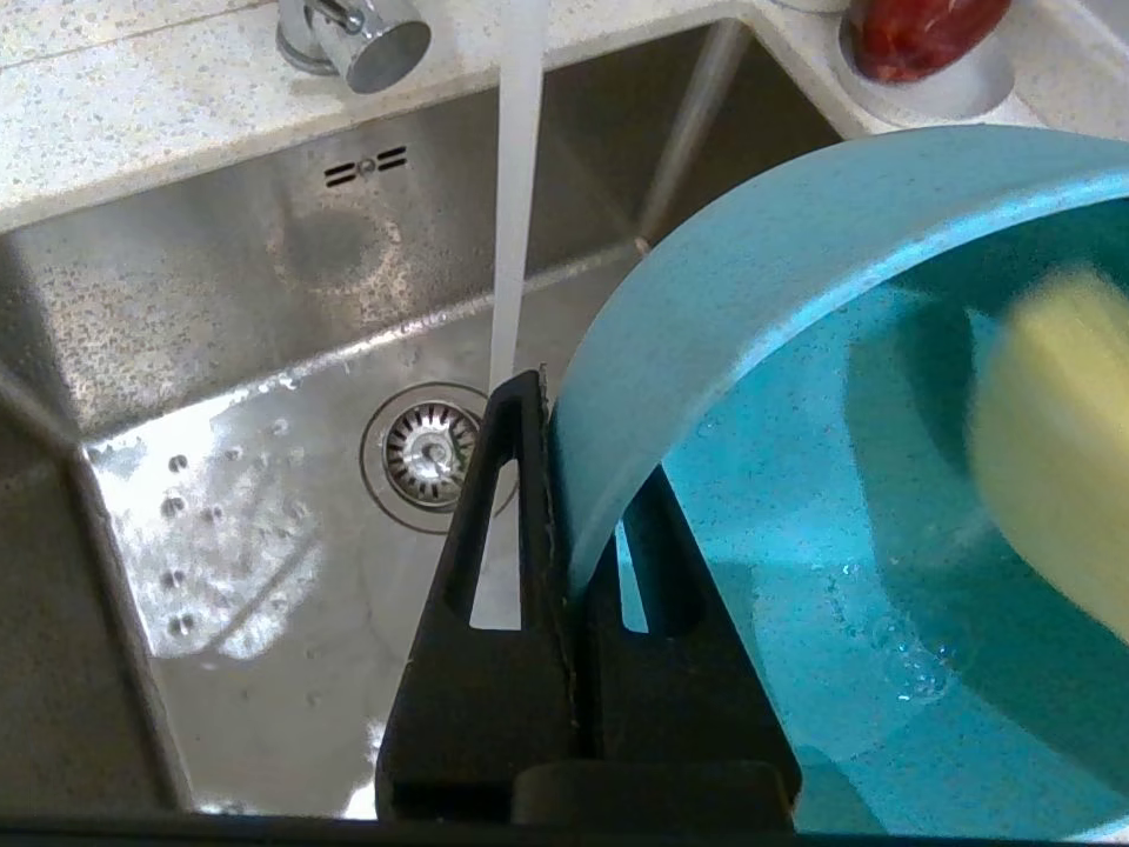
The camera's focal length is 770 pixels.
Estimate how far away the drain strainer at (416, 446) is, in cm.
60.2
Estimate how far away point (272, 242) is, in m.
0.461
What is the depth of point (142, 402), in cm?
53.2
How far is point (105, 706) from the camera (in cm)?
41.8
